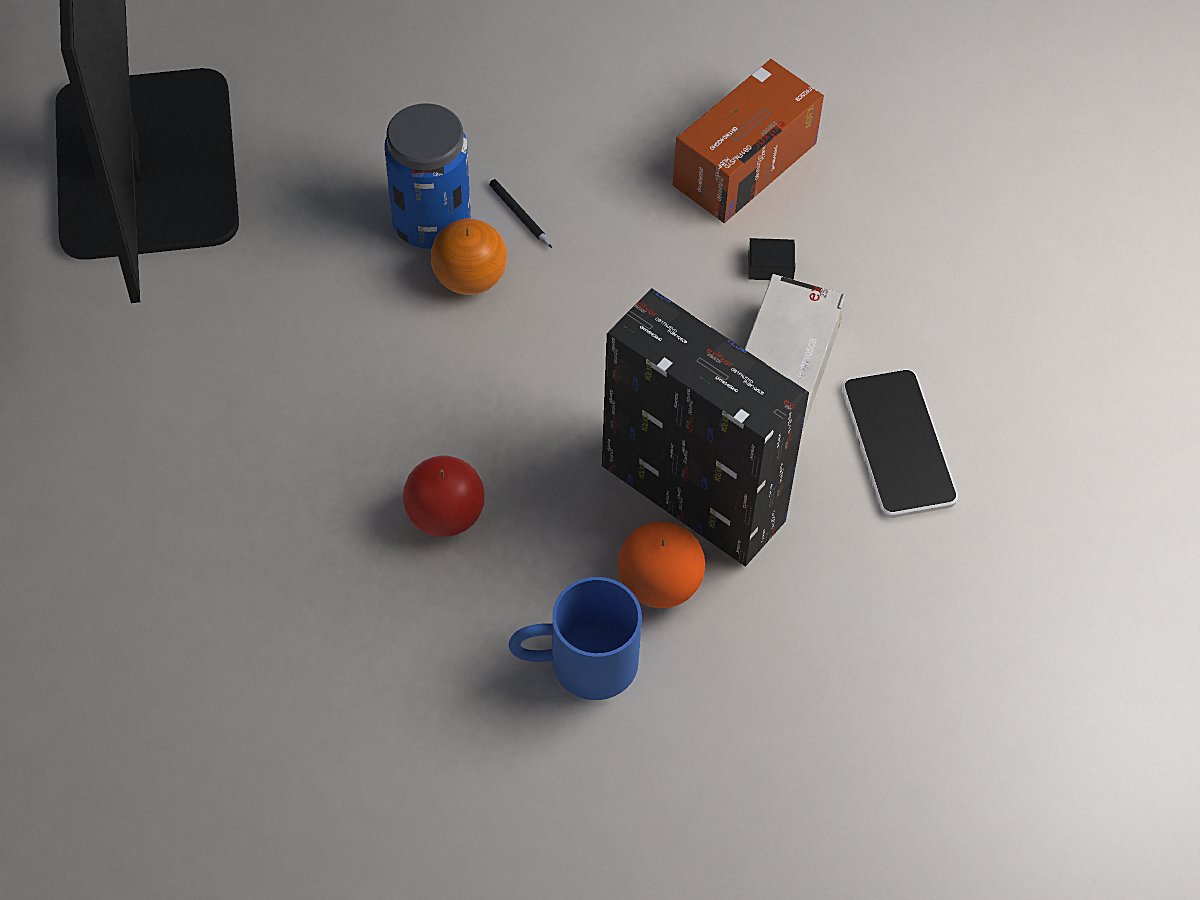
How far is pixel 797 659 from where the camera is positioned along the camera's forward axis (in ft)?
6.20

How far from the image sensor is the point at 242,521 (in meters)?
1.95

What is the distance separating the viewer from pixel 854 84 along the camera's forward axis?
223.2cm

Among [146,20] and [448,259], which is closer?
[448,259]

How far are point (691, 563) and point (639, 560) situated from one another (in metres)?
0.04

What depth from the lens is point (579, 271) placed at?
6.897ft

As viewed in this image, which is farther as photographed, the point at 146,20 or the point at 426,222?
the point at 146,20

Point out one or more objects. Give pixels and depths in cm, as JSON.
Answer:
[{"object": "pen", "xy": [519, 211], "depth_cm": 212.8}]

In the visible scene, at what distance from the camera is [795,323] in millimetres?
2012

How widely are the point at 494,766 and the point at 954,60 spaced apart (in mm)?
900

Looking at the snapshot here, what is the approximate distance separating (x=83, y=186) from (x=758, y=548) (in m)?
0.75

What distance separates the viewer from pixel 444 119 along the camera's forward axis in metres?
2.02

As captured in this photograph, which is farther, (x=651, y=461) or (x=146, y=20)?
(x=146, y=20)

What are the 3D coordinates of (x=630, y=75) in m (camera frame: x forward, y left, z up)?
(2.232, -0.031, 0.378)

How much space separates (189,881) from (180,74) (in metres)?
0.85

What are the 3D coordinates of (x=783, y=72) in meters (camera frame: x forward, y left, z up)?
(2.141, -0.178, 0.365)

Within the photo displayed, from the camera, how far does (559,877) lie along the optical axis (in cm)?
178.3

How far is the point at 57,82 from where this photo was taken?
221.3cm
